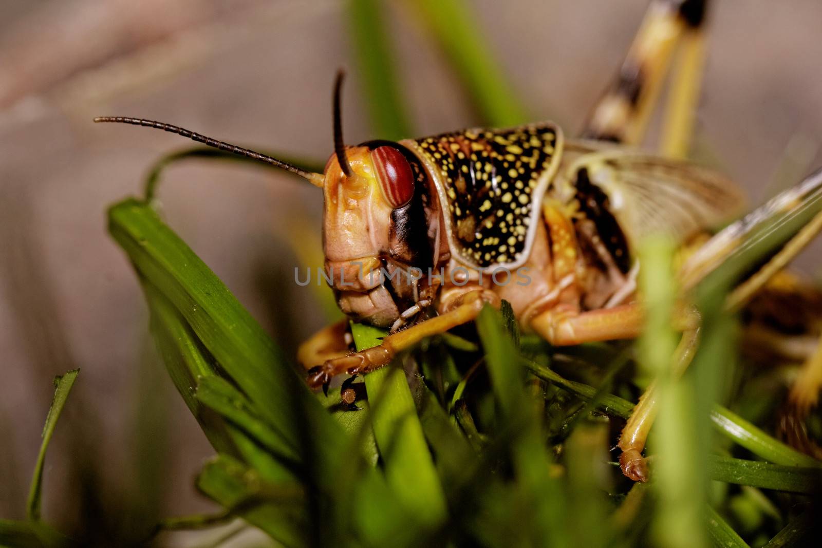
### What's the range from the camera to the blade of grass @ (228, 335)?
about 1.4 inches

